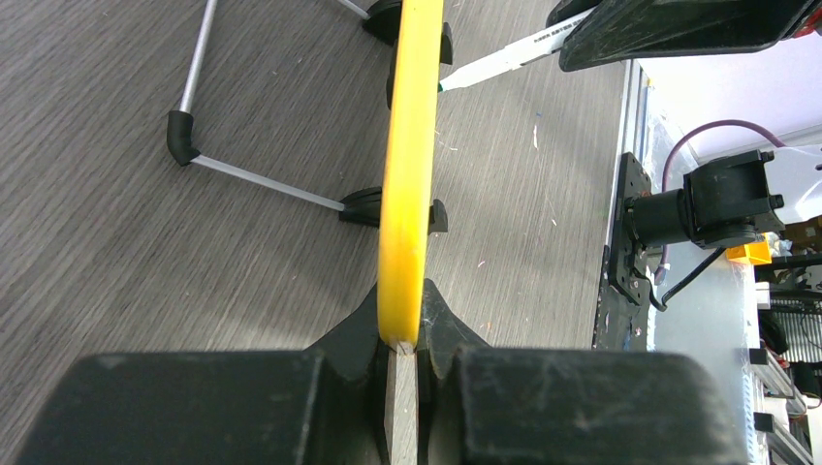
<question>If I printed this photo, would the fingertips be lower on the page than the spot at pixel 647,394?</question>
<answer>No.</answer>
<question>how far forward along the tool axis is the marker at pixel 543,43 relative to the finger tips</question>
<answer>~3.1 in.</answer>
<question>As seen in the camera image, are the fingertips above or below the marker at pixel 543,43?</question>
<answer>Below.</answer>
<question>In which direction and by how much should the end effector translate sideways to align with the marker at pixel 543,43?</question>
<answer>2.1 in to the right.</answer>
